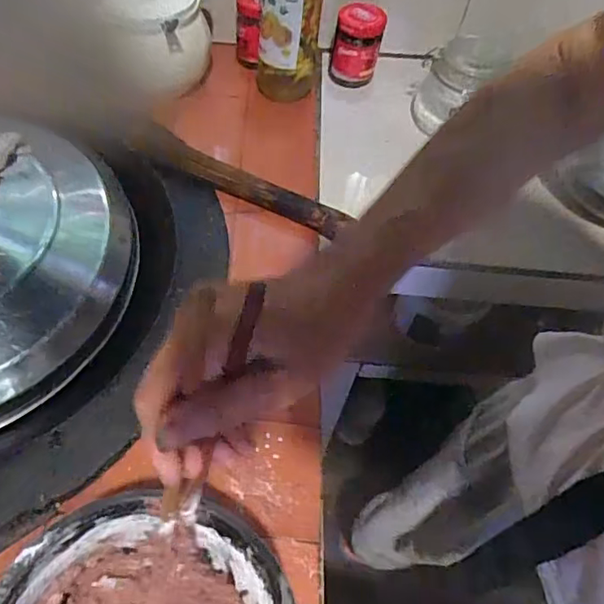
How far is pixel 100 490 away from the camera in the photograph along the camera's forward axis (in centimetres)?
44.8

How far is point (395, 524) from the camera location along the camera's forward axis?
784 millimetres

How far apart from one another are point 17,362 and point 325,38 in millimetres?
674

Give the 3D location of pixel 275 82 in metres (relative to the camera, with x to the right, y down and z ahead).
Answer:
(-0.040, -0.308, 0.744)

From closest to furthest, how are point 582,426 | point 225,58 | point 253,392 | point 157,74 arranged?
point 253,392, point 582,426, point 157,74, point 225,58

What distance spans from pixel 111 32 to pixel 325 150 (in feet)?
1.22

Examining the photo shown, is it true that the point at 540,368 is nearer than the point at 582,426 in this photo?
No

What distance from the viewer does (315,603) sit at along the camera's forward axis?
1.411 feet

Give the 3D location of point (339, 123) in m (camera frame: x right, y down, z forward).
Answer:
(0.054, -0.279, 0.840)

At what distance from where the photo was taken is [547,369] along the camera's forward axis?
0.50m

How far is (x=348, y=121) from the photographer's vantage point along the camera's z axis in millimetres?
841

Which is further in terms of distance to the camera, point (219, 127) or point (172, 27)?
point (219, 127)

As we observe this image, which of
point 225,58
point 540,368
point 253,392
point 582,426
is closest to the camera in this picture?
point 253,392

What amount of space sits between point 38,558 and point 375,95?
73.0 centimetres

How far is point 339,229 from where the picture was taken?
636 millimetres

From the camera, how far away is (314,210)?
0.62 meters

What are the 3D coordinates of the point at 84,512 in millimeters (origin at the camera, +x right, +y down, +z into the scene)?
(-142, 136, 337)

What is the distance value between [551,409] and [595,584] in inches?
5.05

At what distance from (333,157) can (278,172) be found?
0.481 feet

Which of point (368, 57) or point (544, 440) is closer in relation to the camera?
point (544, 440)

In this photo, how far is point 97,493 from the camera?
0.45m

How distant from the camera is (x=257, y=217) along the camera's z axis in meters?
0.64

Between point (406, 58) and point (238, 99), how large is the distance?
0.28 m
